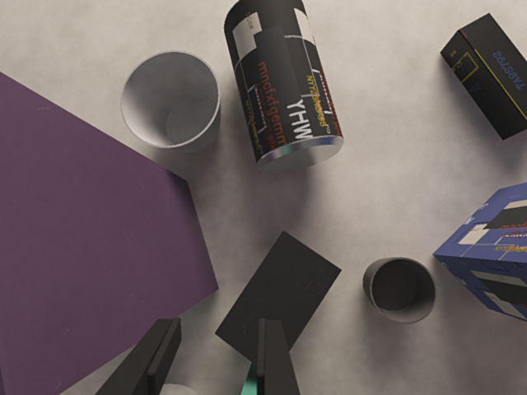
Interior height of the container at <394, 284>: 27 mm
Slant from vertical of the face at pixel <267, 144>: 48 degrees
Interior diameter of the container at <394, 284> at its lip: 42 mm
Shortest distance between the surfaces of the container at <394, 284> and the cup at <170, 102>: 153 mm
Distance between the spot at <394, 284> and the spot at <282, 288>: 103 mm
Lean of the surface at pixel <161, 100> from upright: 14 degrees
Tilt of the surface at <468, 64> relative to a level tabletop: 90 degrees
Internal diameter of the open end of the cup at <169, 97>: 71 mm
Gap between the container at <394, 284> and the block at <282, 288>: 26 mm
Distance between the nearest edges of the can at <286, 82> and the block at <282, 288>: 48 mm
